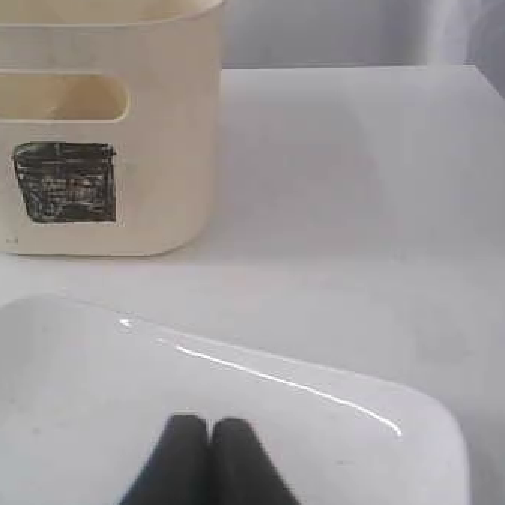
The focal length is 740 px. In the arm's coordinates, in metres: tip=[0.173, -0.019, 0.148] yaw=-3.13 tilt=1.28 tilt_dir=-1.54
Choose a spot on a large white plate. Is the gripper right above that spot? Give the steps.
Large white plate: pixel (15, 445)
Spot straight below the gripper: below the picture
Gap right in the picture ~ -0.095 m
Gap up in the picture ~ 0.146 m
Picture right, in the arm's axes = (cos(yaw), sin(yaw)) = (cos(-3.13), sin(-3.13)) = (-1.000, -0.012)
Picture up, in the arm's axes = (-sin(yaw), cos(yaw)) = (0.012, -1.000)
Move = gap right * picture right + gap up * picture up = -0.095 * (-1.000, -0.012) + 0.146 * (0.012, -1.000) = (0.097, -0.145) m
Goal = tip + move = (0.173, -0.019) + (0.097, -0.145) = (0.270, -0.164) m
Length of the move = sqrt(0.097**2 + (-0.145)**2) = 0.174 m
Lined up (within 0.02 m)? 0.174 >= 0.02, so no
